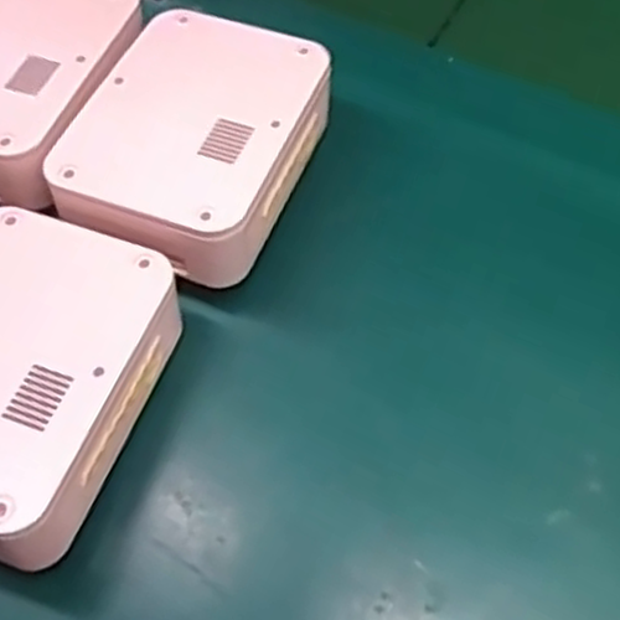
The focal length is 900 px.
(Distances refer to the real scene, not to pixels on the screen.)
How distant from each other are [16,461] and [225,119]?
0.560 feet

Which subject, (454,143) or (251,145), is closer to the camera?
(251,145)

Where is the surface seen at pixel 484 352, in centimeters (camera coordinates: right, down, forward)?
(8.6, 2.0, 45.8)

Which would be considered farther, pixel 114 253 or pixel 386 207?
pixel 386 207

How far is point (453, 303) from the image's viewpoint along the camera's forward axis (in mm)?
454

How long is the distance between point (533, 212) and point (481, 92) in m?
0.066

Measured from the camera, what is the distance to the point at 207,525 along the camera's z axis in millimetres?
394

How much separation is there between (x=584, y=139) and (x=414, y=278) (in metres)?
0.112

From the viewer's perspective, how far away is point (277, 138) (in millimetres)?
404

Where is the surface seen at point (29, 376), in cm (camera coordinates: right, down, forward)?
(-11.0, 2.5, 36.1)

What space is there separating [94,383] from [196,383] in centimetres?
7.1

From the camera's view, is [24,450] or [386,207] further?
[386,207]

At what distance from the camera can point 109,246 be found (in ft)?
1.310

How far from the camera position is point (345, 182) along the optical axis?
1.437 feet

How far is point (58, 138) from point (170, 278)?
0.087 meters

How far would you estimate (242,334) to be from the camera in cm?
42.8

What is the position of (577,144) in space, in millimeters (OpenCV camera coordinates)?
(135, -84, 451)

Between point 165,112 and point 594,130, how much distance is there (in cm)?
21.7

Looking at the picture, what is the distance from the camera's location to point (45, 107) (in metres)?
0.414

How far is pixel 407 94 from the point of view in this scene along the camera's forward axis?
453 mm

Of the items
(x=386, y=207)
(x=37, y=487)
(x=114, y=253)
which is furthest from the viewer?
(x=386, y=207)

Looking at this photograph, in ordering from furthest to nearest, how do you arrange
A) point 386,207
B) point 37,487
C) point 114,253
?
1. point 386,207
2. point 114,253
3. point 37,487

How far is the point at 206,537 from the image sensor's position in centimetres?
39.1
